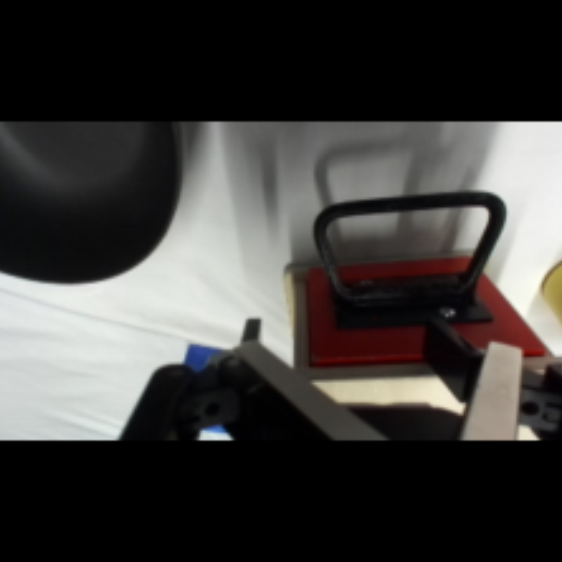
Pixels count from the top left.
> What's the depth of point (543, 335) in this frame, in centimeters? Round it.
Maybe 27 cm.
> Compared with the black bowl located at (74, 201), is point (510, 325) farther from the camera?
No.
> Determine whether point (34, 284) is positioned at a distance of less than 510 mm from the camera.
Yes.
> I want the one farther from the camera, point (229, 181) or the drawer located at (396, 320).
The more distant is point (229, 181).
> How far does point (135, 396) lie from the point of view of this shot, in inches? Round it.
Depth: 14 in.
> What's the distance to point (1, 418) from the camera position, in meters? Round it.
The depth is 0.41 m.
